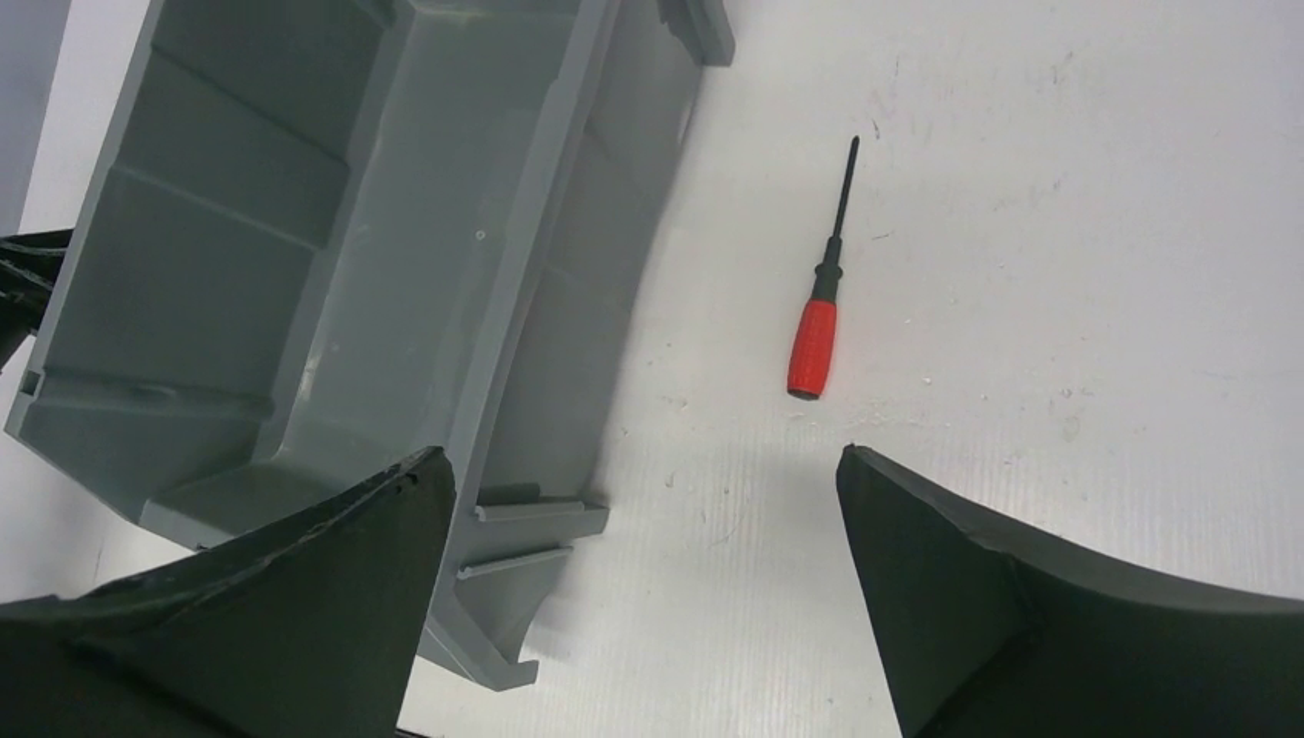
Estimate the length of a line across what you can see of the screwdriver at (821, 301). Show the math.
True span ≈ 16.8 cm
Endpoints: (802, 399), (855, 136)
Span in pixels = √((855 − 802)² + (399 − 136)²) = 268 px
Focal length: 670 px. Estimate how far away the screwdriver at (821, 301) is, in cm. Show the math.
Distance from the camera = focal length × true span / span in pixels = 670 × 16.8 / 268 = 42.0 cm
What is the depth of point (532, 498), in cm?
34.2
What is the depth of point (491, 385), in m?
0.272
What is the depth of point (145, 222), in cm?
38.7
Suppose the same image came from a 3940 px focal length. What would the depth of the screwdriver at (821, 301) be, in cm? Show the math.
Distance from the camera = focal length × true span / span in pixels = 3940 × 16.8 / 268 = 247.0 cm
